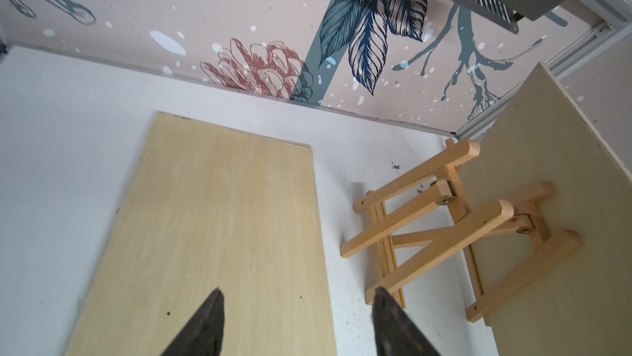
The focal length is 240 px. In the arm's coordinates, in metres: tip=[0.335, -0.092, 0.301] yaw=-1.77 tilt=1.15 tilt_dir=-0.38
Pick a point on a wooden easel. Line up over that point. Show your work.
Wooden easel: pixel (463, 236)
Spot straight below the gripper: (211, 338)
Gap right in the image ≈ 0.213 m
Gap up in the image ≈ 0.077 m
Image right, in the arm's axes = (cos(yaw), sin(yaw)) = (cos(-1.77), sin(-1.77)) = (-0.198, -0.980)
Image up, in the arm's axes = (-sin(yaw), cos(yaw)) = (0.980, -0.198)
Move = gap right * image right + gap up * image up = 0.213 * (-0.198, -0.980) + 0.077 * (0.980, -0.198) = (0.033, -0.224) m
Target = tip + move = (0.335, -0.092) + (0.033, -0.224) = (0.368, -0.316) m
Length of the move = sqrt(0.033^2 + (-0.224)^2) = 0.226 m
Lined up already (within 0.02 m)? 0.226 >= 0.02, so no
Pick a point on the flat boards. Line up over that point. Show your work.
Flat boards: pixel (222, 211)
Spot straight below the gripper: (211, 338)
Gap right in the image ≈ -0.016 m (as if seen from straight overhead; perspective puts the point's pixel right of the landing spot)
Gap up in the image ≈ 0.153 m
Image right, in the arm's axes = (cos(yaw), sin(yaw)) = (cos(-1.77), sin(-1.77)) = (-0.198, -0.980)
Image up, in the arm's axes = (-sin(yaw), cos(yaw)) = (0.980, -0.198)
Move = gap right * image right + gap up * image up = -0.016 * (-0.198, -0.980) + 0.153 * (0.980, -0.198) = (0.153, -0.015) m
Target = tip + move = (0.335, -0.092) + (0.153, -0.015) = (0.488, -0.107) m
Length of the move = sqrt(0.153^2 + (-0.015)^2) = 0.154 m
Lined up already (within 0.02 m)? 0.154 >= 0.02, so no
